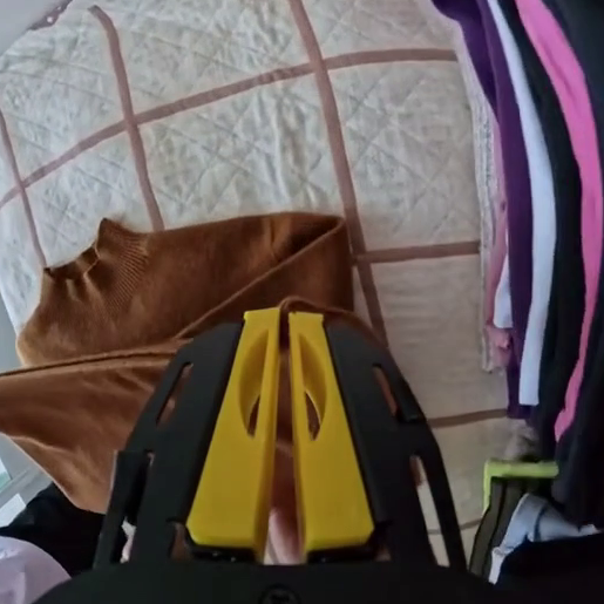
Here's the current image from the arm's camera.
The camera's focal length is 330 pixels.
Please tell me the depth of the point at 354,285 as seen from the camera.
Answer: 334mm
Depth reading at the point at 380,134?
Answer: 297mm
Which is farther from the spot the photo was taken from, the point at 18,163 or the point at 438,155?
Answer: the point at 18,163
Camera-to-point at 177,237 range?
Answer: 341mm
What is the distance between the camera and the point at 343,237?
Answer: 314mm
what is distance of the point at 472,258 to the camera
Answer: 310mm
Based on this photo, what's the distance between the point at 177,237 and the point at 354,285?
Answer: 197mm
